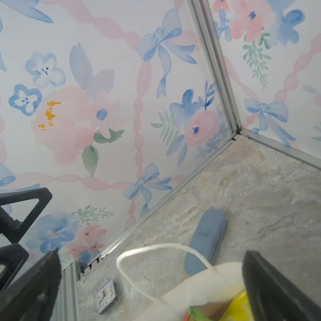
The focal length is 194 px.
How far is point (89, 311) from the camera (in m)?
0.520
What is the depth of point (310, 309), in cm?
6.3
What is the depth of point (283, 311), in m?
0.072
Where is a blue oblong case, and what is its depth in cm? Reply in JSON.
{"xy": [208, 241], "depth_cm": 44.9}
